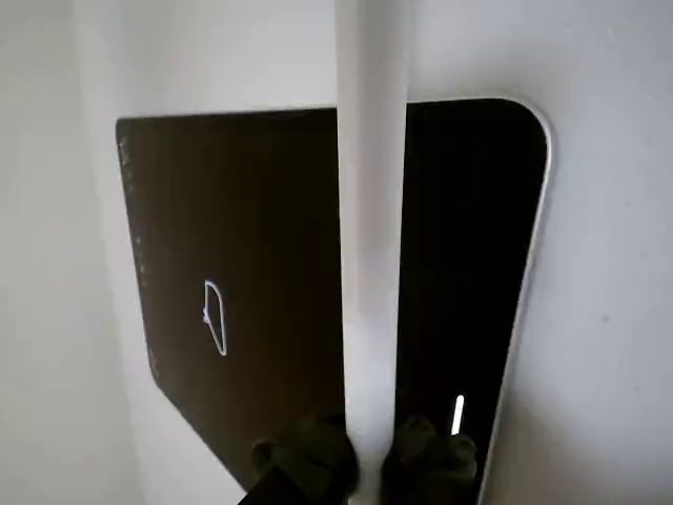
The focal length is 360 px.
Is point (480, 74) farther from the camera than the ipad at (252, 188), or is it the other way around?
ipad at (252, 188)
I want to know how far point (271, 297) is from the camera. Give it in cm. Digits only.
15.7
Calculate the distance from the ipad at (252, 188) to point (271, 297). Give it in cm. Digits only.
4.6
